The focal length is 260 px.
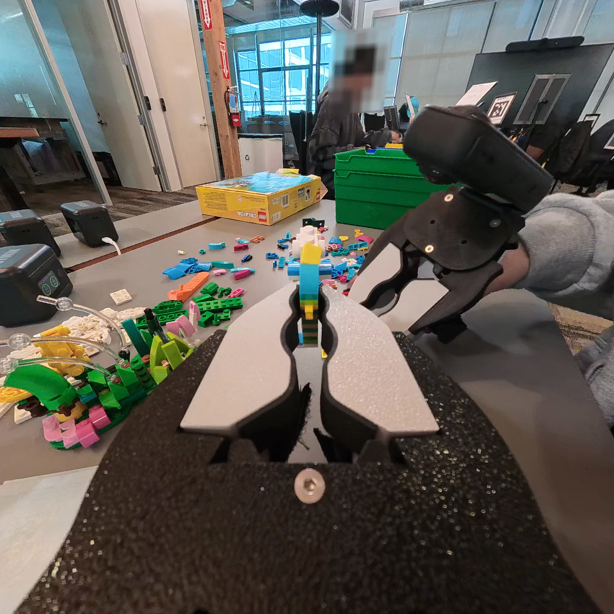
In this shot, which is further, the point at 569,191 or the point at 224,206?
the point at 569,191

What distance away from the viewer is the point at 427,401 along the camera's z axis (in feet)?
0.230

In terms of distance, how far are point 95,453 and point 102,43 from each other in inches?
203.25

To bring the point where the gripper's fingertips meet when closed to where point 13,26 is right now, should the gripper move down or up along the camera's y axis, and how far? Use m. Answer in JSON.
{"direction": "up", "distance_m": 2.615}

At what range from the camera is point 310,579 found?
3.9 cm

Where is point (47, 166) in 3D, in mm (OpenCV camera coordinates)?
(-3396, -1835, 3371)

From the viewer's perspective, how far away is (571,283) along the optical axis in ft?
0.668

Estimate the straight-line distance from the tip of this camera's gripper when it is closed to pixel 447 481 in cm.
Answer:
10.5

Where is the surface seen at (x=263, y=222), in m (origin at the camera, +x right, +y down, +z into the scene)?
(-0.090, -0.176, 0.538)

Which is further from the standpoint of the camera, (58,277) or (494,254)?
(58,277)

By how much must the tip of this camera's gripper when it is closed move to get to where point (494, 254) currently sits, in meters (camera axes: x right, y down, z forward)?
(0.123, -0.025, 0.025)

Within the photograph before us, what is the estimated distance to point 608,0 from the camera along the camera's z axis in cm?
395.9

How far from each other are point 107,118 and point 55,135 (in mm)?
1250

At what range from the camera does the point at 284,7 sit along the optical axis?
3716mm

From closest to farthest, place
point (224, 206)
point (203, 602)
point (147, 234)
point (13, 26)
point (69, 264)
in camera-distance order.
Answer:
point (203, 602) → point (69, 264) → point (147, 234) → point (224, 206) → point (13, 26)

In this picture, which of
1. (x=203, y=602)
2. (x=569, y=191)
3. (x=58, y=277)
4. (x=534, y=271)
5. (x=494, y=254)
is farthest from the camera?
(x=569, y=191)

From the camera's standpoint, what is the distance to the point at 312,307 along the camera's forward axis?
0.111 metres

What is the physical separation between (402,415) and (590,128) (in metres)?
4.809

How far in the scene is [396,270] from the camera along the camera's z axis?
8.40 inches

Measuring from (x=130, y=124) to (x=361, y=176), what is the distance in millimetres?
4767

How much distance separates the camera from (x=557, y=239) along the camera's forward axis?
18.9 cm

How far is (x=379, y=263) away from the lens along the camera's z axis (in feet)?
0.737

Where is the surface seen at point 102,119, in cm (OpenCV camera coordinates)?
(-301.9, -277.8, 380.9)

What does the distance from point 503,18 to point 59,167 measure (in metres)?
7.740

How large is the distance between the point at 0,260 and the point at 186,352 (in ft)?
0.751

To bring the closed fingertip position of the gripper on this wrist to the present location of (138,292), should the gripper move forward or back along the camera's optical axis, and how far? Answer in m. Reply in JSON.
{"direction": "forward", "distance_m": 0.173}

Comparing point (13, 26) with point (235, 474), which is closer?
point (235, 474)
